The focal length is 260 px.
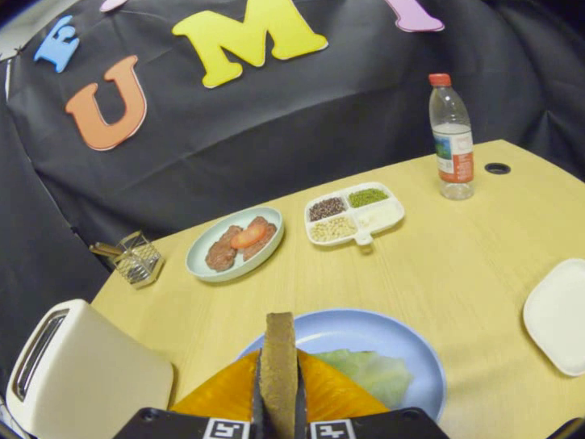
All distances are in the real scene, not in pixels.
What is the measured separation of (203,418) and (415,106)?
0.813 m

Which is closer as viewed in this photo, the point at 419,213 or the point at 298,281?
the point at 298,281

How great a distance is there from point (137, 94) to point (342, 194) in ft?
2.276

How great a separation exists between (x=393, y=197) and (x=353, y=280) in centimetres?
20.3

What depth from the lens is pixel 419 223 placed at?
36.6 centimetres

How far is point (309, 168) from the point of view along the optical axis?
0.724 m

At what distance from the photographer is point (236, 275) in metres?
0.392

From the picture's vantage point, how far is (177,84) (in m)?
0.595

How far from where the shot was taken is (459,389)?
0.135 m

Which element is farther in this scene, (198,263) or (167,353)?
(198,263)

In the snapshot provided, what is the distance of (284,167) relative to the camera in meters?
0.723

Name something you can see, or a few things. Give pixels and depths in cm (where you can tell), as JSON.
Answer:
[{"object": "small wire basket", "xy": [136, 257]}, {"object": "orange slice", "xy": [331, 395], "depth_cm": 8.3}, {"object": "tomato slice", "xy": [235, 243], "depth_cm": 46.7}, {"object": "wooden table", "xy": [467, 265], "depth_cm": 25.9}, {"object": "cream toaster", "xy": [87, 378]}, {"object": "red cap", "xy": [440, 81], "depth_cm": 27.8}]

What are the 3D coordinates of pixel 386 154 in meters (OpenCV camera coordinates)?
(0.270, -0.220, 0.700)

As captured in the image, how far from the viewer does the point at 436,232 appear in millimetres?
332

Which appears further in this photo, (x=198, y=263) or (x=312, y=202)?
(x=312, y=202)

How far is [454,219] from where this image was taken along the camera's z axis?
1.119ft

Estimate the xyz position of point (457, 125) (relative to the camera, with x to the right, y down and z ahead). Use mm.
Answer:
(244, -166, 303)

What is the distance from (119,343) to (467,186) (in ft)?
1.770
